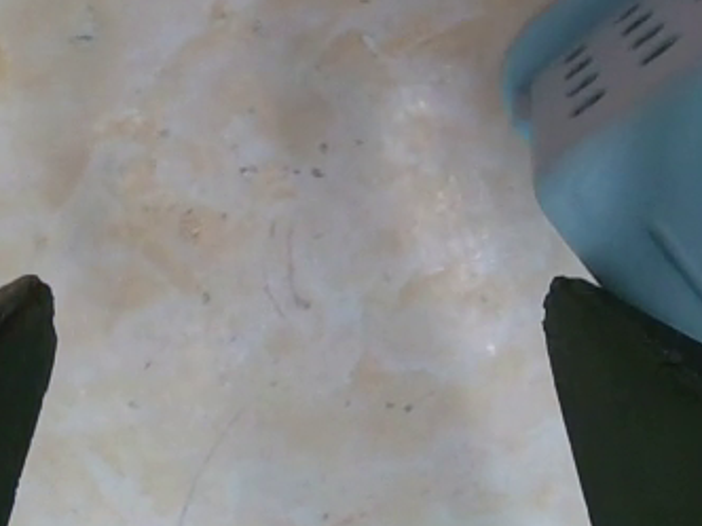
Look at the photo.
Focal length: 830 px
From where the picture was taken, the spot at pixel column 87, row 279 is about 26 centimetres away.
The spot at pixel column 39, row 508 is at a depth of 30 centimetres.
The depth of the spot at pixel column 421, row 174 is 22 centimetres.
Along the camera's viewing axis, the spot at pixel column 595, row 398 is 13 centimetres out.
